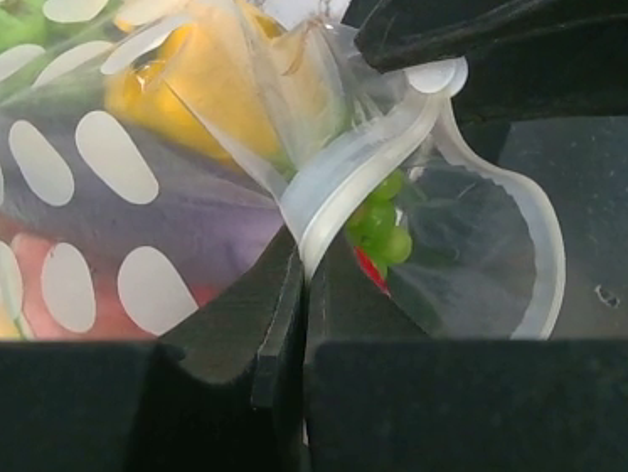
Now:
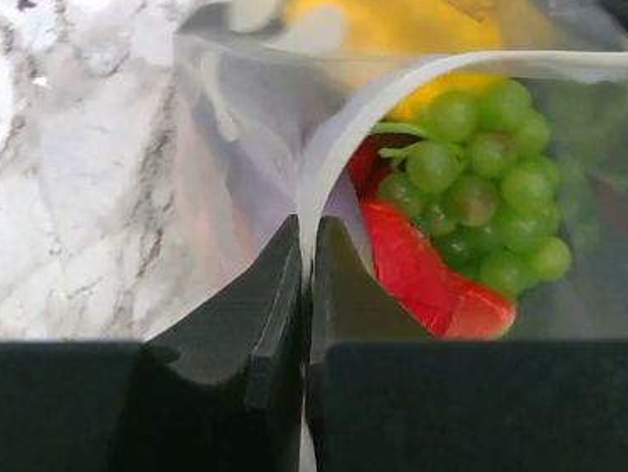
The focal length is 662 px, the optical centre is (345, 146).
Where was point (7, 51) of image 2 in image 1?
out of view
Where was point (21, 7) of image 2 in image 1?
out of view
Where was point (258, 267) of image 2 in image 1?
on the gripper
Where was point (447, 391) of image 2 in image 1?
on the gripper
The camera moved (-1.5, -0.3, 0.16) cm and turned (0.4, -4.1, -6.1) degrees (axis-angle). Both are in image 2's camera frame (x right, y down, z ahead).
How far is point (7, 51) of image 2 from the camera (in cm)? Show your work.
Match in image 1: out of view, so can't triangulate
Depth by eye ≈ 37.4 cm
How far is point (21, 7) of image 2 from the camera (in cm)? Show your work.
Match in image 1: out of view, so can't triangulate
Depth by eye ≈ 37.9 cm
